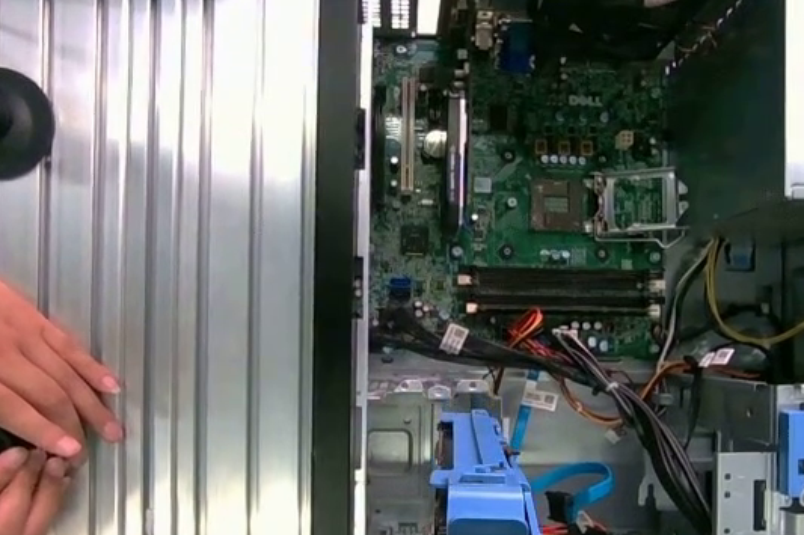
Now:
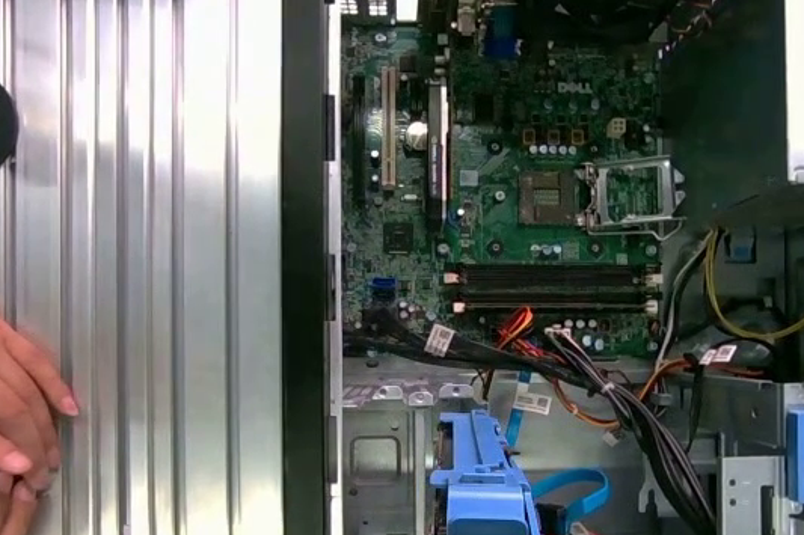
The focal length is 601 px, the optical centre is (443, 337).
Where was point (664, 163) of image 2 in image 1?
[669, 174]
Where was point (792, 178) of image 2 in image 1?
[789, 193]
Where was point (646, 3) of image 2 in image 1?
[655, 24]
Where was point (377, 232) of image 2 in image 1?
[395, 235]
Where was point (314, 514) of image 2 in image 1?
[339, 497]
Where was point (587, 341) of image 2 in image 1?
[592, 342]
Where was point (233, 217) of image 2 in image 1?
[257, 218]
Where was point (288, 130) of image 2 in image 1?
[323, 140]
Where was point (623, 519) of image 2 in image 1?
[624, 512]
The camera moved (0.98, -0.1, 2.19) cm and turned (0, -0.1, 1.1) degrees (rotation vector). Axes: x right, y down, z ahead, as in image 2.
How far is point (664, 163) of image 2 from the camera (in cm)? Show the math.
Match in image 1: (669, 174)
Lens distortion: small
With the camera's turn undone = (669, 174) rotated by (0, 0.1, -1.1) degrees = (667, 170)
Parallax in y = 170 - 163 = 7 px, too small to triangulate
Depth by eye: about 42.6 cm
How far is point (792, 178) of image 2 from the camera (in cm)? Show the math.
Match in image 1: (789, 193)
Lens distortion: small
With the camera's turn undone = (789, 193) rotated by (0, 0.1, -1.1) degrees = (788, 186)
Parallax in y = 186 - 178 = 8 px, too small to triangulate
Depth by eye: about 31.4 cm
